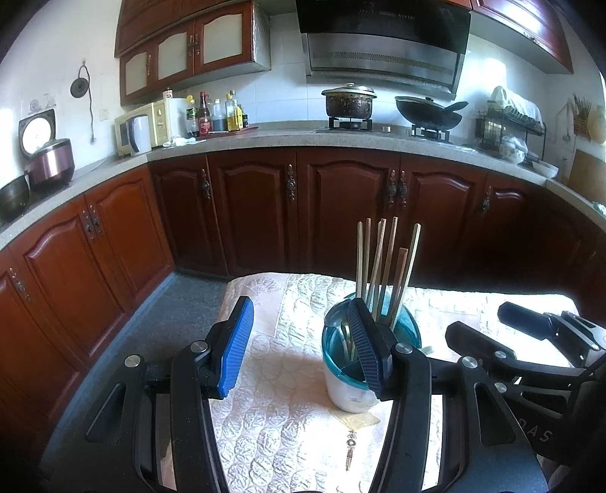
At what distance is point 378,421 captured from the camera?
25.0cm

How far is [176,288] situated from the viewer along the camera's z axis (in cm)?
127.6

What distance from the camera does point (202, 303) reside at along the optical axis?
118.2 centimetres

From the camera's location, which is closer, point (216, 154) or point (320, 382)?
point (320, 382)

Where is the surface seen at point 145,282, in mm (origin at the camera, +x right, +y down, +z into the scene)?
(-852, 188, 1082)

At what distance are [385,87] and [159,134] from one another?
133.3 centimetres

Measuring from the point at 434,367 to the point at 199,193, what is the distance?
3.695 feet

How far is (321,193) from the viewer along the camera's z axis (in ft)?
3.001

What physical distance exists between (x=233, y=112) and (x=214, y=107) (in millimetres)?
116

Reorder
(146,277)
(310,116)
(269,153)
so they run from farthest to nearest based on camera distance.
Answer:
(310,116) → (146,277) → (269,153)

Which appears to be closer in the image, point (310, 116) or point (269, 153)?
point (269, 153)

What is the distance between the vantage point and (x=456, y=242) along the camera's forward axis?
882 mm

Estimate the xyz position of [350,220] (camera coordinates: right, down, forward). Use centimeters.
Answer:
(21.2, -11.7, 94.9)

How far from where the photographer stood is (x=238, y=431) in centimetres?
24.0

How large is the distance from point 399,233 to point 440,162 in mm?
348

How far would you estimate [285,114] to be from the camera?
1.261 metres

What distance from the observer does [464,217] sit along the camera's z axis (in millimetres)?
815

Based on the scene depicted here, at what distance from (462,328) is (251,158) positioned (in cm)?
92.9

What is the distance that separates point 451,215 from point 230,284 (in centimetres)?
88.6

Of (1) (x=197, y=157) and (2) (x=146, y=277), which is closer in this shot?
(1) (x=197, y=157)

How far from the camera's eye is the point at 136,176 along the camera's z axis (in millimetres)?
918

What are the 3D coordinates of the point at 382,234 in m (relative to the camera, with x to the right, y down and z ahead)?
(0.098, -0.016, 0.266)

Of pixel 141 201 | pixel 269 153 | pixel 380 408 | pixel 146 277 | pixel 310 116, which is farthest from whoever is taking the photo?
pixel 310 116
